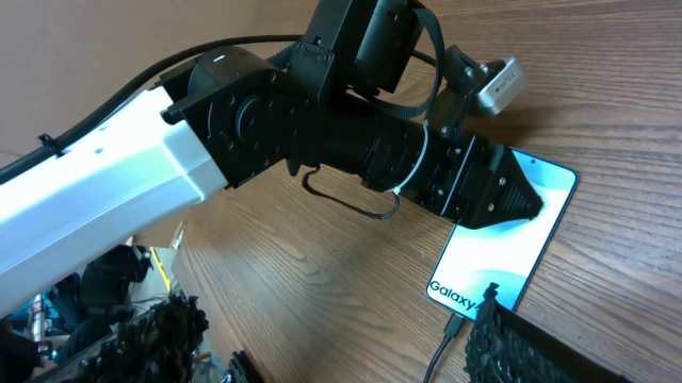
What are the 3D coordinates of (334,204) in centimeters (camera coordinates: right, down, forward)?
(-0.5, 2.2, 50.4)

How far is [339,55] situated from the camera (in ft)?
0.72

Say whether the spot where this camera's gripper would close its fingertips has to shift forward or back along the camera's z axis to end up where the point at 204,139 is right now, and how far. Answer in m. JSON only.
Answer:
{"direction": "forward", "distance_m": 0.091}

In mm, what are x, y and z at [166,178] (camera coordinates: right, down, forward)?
(-93, -6, 188)

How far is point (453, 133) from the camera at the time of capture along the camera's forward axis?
25.5 centimetres

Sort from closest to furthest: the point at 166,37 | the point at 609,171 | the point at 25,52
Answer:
the point at 609,171
the point at 25,52
the point at 166,37

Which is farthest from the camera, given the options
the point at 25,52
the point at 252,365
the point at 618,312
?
the point at 25,52

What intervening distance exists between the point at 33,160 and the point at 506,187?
1.014ft

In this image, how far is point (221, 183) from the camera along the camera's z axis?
20.1 cm

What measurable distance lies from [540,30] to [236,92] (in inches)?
12.78

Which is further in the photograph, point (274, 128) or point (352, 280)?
point (352, 280)

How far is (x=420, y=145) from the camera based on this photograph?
0.831 ft

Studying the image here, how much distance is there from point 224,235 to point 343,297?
0.36m

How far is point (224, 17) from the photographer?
2.626 feet

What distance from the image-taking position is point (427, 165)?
256mm

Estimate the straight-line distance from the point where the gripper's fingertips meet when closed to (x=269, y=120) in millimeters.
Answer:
131

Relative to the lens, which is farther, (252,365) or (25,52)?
(25,52)

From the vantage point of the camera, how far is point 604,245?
0.27 meters

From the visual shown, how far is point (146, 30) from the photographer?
708 millimetres

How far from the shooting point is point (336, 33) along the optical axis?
213mm

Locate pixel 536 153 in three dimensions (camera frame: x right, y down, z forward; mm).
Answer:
(187, -34, 324)

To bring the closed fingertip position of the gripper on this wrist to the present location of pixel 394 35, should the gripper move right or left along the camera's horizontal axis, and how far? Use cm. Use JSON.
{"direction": "right", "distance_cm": 3.6}

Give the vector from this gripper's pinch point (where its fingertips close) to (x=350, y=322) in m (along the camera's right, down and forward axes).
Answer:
(0.016, 0.133, 0.341)

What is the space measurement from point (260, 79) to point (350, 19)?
0.227 ft

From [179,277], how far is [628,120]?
87.1 centimetres

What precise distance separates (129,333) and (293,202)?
0.51 meters

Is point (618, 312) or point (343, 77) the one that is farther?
point (618, 312)
